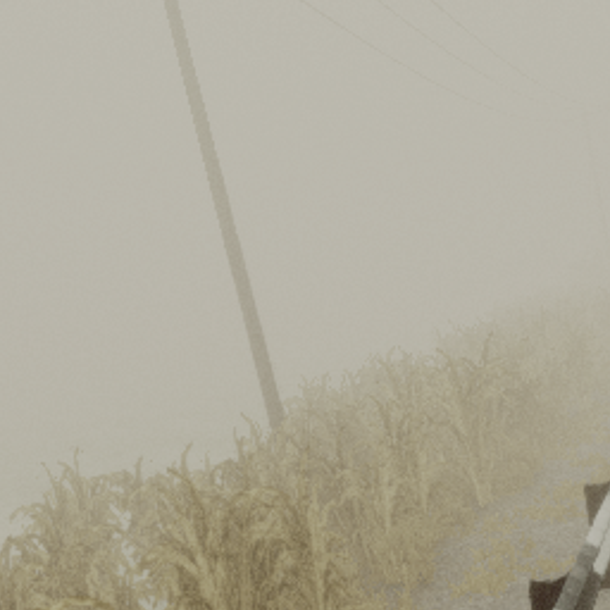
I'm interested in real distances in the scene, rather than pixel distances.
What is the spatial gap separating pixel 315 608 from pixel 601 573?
210 cm

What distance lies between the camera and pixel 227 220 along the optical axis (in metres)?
13.6

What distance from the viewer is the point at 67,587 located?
22.4 feet

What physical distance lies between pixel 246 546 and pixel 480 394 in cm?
488

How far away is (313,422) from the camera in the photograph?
565 inches

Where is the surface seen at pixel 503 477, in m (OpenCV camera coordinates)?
(2.67, 2.34, 9.78)

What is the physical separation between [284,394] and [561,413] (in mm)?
20240

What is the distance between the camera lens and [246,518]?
5.56 m

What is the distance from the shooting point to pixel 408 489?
25.8 feet

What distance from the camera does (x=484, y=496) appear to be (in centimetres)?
945

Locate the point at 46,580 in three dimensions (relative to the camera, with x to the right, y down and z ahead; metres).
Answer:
(-2.17, 2.37, 6.43)
